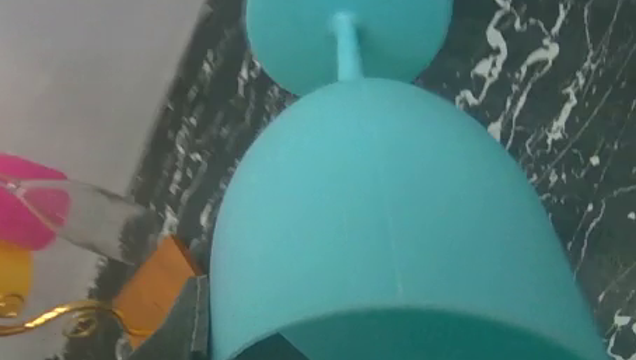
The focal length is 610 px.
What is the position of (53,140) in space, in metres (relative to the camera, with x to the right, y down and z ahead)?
(-0.338, -0.051, 0.742)

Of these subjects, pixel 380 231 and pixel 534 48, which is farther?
pixel 534 48

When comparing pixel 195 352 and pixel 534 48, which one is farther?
pixel 534 48

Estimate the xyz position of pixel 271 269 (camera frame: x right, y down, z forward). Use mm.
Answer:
(-8, 15, 103)

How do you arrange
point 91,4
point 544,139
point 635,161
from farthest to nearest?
point 91,4, point 544,139, point 635,161

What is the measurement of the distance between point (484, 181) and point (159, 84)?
2.537 ft

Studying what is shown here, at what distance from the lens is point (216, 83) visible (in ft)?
2.659

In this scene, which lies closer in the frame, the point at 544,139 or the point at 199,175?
the point at 544,139

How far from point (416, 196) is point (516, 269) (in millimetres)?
20

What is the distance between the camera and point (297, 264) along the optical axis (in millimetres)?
101

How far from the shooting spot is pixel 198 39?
2.820 ft

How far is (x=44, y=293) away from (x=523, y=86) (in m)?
0.632

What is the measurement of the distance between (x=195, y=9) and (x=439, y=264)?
0.819m

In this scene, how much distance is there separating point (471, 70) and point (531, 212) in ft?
1.787

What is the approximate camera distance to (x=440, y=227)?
0.104 m

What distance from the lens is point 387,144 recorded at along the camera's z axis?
11.9 centimetres

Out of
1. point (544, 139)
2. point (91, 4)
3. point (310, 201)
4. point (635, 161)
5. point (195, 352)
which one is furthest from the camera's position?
point (91, 4)

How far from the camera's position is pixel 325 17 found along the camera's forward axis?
0.224 m

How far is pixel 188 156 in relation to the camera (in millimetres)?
784

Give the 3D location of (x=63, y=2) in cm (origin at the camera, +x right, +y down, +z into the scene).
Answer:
(-31.2, -21.9, 71.8)

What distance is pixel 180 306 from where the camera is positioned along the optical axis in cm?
11.6

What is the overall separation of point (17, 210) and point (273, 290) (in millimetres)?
512

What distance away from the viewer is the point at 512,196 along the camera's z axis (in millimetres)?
117
